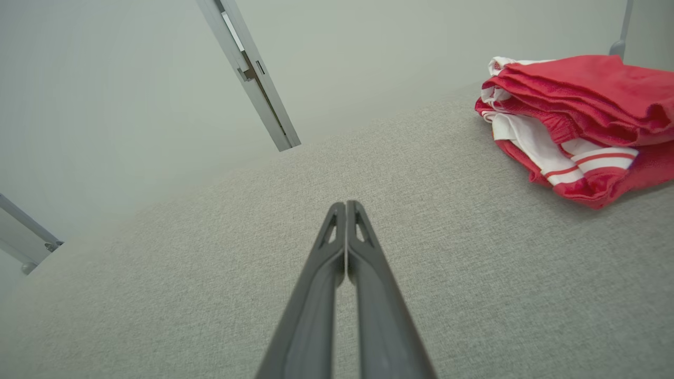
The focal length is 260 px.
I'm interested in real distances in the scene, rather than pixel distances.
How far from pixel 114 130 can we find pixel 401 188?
0.883 m

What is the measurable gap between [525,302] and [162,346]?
0.291 metres

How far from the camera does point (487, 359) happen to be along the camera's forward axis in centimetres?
15.1

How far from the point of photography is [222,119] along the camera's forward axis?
75.2 centimetres

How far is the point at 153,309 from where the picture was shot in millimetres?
261

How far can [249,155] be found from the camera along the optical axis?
81.8 cm

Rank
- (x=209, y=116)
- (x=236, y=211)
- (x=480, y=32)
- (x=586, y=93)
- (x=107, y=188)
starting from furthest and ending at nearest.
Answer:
(x=107, y=188)
(x=209, y=116)
(x=480, y=32)
(x=236, y=211)
(x=586, y=93)

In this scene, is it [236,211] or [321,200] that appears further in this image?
[236,211]

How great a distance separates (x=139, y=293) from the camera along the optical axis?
0.288 meters

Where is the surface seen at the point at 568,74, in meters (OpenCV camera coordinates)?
(0.195, -0.096, 0.212)

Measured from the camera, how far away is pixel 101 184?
854 millimetres

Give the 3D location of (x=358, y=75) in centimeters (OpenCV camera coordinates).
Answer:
(5.9, -30.5, 70.2)

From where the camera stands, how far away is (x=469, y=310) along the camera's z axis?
172mm

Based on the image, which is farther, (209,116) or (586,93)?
(209,116)

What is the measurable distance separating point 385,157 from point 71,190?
3.643ft

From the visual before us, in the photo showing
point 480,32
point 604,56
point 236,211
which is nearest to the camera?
point 604,56

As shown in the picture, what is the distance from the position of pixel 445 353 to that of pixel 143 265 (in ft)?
1.176

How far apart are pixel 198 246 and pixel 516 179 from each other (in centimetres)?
35.3

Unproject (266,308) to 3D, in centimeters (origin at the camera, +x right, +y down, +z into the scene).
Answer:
(-6.0, 10.2, 22.0)

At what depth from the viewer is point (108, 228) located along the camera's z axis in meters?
0.486

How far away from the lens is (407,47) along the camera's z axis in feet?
2.196

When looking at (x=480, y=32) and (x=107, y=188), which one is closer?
(x=480, y=32)

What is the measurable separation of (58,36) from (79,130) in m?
0.260
